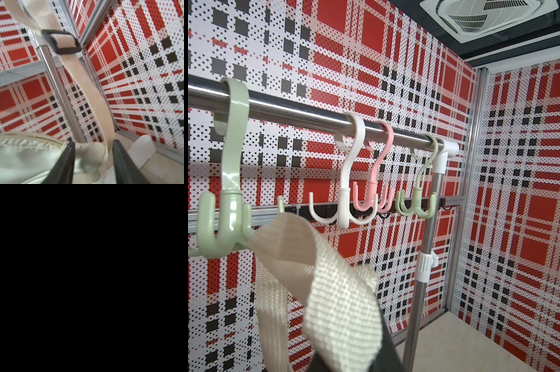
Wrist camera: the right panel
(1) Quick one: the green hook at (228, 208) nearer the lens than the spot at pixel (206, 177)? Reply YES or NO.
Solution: YES
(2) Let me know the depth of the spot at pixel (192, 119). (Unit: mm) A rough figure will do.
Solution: Its depth is about 300 mm.
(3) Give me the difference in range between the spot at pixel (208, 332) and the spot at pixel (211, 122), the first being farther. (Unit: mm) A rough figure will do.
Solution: Around 62 mm deeper.
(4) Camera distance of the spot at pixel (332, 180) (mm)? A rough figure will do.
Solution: 498 mm from the camera.
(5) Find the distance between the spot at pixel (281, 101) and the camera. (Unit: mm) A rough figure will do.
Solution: Its depth is about 181 mm.
